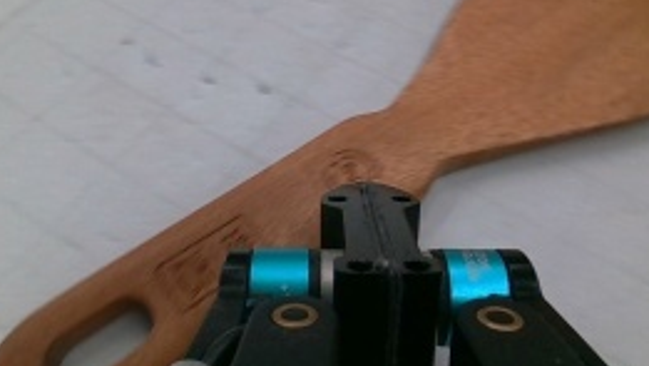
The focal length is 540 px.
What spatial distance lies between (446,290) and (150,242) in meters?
0.056

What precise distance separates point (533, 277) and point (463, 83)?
0.063 metres

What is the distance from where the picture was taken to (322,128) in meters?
0.131

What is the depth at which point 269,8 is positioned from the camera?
0.152 metres

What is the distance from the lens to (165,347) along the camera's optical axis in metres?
0.085

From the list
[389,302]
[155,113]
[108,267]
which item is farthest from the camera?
[155,113]

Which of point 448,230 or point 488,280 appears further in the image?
point 448,230

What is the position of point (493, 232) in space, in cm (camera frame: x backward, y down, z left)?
(-11.9, 1.1, -3.7)

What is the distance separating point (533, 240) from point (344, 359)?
0.064 m

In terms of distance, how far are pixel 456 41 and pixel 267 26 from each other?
0.050 m

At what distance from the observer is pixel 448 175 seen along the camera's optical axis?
0.120 metres

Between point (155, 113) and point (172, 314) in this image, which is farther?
point (155, 113)

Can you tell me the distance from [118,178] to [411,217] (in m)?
0.068

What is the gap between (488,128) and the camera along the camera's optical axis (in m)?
0.123

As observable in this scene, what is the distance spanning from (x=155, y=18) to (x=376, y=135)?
0.074 metres

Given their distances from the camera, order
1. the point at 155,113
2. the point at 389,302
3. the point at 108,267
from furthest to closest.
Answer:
1. the point at 155,113
2. the point at 108,267
3. the point at 389,302

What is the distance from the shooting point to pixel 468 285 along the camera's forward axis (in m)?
0.075

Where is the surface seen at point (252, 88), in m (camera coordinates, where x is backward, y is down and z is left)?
(-0.136, -0.024, 0.018)

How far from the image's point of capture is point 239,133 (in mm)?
129

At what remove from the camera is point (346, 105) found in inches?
5.33

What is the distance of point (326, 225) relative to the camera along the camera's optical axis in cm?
8.9

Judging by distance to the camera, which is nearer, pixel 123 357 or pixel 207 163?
pixel 123 357

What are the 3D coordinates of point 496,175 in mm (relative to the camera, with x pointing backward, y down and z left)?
(-128, -2, -40)
